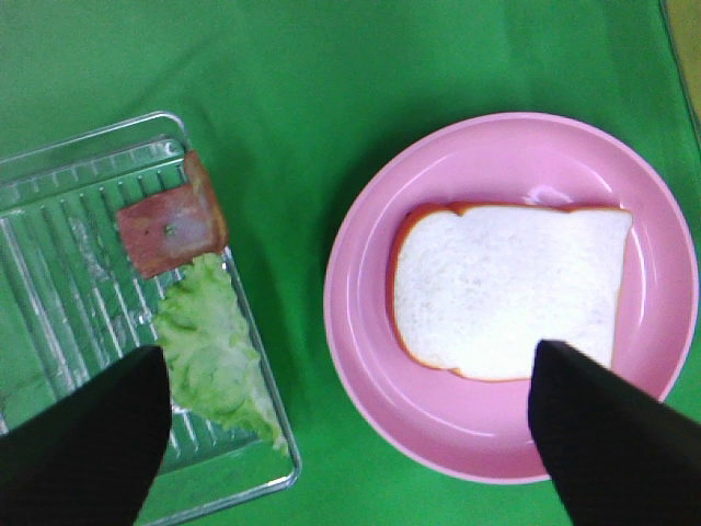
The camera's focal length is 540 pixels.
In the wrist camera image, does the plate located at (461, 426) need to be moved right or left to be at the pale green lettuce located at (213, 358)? left
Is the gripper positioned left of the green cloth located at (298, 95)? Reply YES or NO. NO
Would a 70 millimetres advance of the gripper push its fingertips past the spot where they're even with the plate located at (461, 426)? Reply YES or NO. NO
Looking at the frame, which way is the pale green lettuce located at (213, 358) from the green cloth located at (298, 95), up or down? down
